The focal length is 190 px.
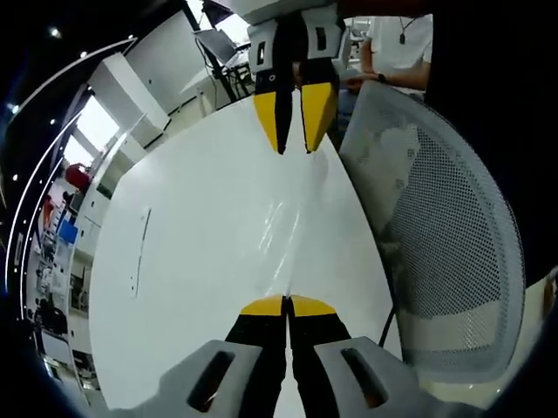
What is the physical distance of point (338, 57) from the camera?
0.09 meters

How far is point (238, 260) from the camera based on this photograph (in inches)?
12.22

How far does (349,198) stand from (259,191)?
0.584 feet

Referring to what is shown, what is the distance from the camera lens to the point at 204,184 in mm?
449

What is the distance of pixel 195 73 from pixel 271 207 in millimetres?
4489

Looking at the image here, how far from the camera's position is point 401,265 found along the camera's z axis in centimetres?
22.6

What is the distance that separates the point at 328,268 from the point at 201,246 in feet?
0.83

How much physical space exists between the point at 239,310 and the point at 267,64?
0.33m

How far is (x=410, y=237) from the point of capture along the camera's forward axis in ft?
0.72

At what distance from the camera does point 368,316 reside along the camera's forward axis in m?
0.20

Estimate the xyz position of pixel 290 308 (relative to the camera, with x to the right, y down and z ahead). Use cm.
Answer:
(0.4, 5.6, 9.3)

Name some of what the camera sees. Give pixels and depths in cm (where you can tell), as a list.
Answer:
- white table (201,218): 39.1 cm
- white shirt (400,43)
- black cable (388,324)
- clear zip bag (282,228)
- laptop (218,39)
- thin strip (138,248): 42.8 cm

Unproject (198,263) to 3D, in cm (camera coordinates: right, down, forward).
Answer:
(-17.2, 11.0, 33.4)

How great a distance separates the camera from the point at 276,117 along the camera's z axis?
12.6 centimetres

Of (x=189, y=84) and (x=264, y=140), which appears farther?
(x=189, y=84)

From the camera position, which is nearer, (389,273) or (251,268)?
(389,273)

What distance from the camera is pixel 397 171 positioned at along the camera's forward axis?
234 mm
